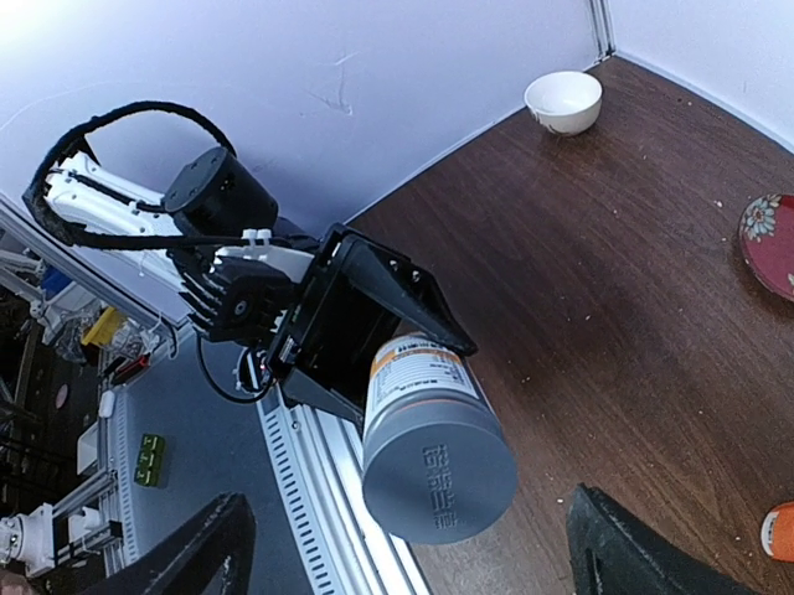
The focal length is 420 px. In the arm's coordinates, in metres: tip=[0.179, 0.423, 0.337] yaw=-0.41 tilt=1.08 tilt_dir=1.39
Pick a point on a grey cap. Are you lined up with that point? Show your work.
Grey cap: at (439, 465)
Where the gripper would land, going straight down: (460, 527)
Error right in the picture: about -0.001 m
Error up in the picture: about 0.019 m
Picture right, in the arm's axes = (cos(yaw), sin(yaw)) = (cos(-0.41), sin(-0.41)) = (0.917, -0.399)
Picture up, in the arm's axes = (-sin(yaw), cos(yaw)) = (0.399, 0.917)
Move = error right * picture right + error up * picture up = -0.001 * (0.917, -0.399) + 0.019 * (0.399, 0.917) = (0.007, 0.018) m
New position = tip + move = (0.179, 0.423) + (0.007, 0.018) = (0.186, 0.441) m
Length of the move = sqrt(0.007^2 + 0.018^2) = 0.019 m
Lined up (within 0.02 m)? 0.019 < 0.02, so yes
